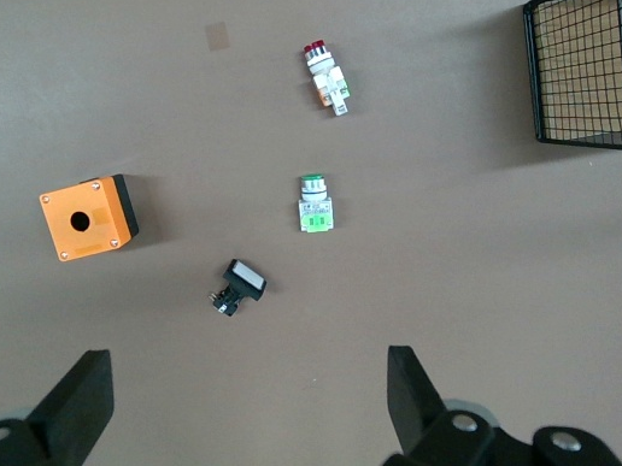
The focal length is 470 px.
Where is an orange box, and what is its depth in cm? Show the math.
Pixel: (89, 216)
Opposite edges: (49, 230), (130, 206)
Apparent span = sqrt((130 - 49)**2 + (230 - 206)**2) = 84 px
True span ~ 8.8 cm
Distance = focal length * true span / apparent span = 470 * 8.8 / 84 = 49.2 cm
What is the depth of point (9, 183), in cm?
55.7
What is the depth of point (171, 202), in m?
0.557
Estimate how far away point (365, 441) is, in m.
0.598
